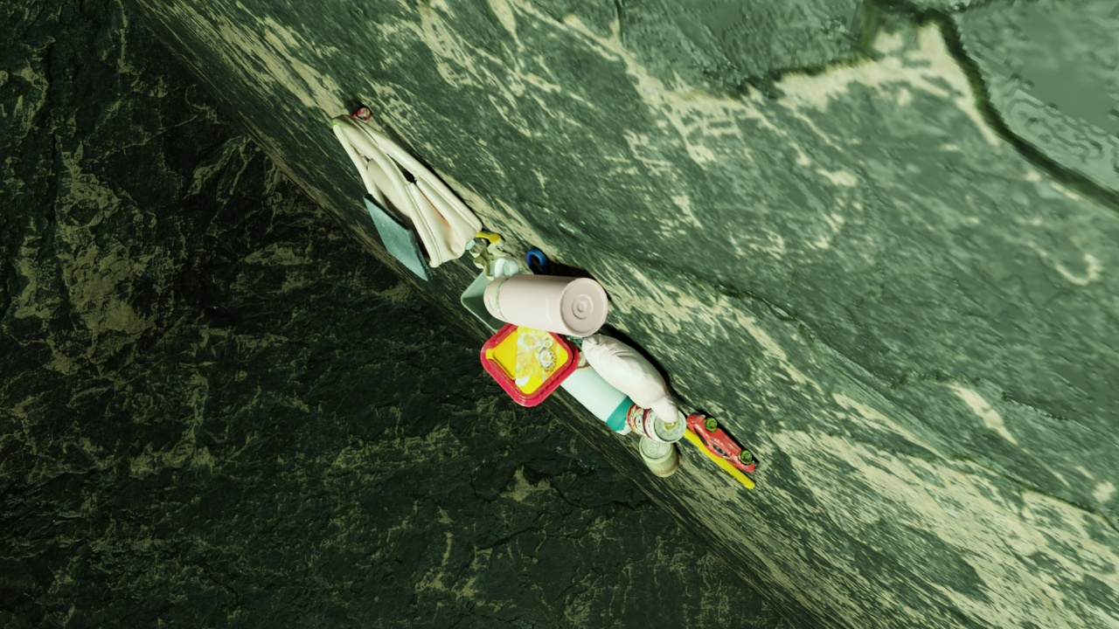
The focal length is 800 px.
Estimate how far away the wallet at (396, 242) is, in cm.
110.9
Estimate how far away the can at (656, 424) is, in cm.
117.4
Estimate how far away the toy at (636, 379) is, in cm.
102.9
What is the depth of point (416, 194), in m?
1.060
